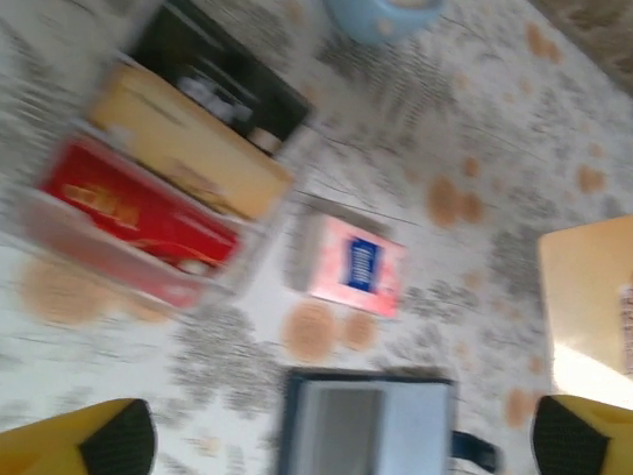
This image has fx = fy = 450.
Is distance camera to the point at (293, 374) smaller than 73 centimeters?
Yes
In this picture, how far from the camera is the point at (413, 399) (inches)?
Around 13 inches
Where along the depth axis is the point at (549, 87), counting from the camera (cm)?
Around 52 centimeters
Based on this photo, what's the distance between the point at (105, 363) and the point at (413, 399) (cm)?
Around 22 centimeters
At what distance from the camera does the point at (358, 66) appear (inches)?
Around 14 inches
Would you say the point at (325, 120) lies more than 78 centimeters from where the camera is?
No
